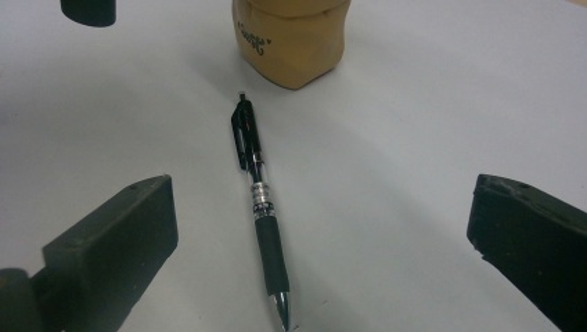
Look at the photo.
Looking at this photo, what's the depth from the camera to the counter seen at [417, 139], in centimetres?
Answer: 19.6 centimeters
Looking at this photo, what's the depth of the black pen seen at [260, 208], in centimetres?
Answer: 16.0 centimeters
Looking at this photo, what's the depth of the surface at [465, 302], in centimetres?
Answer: 14.3 centimeters
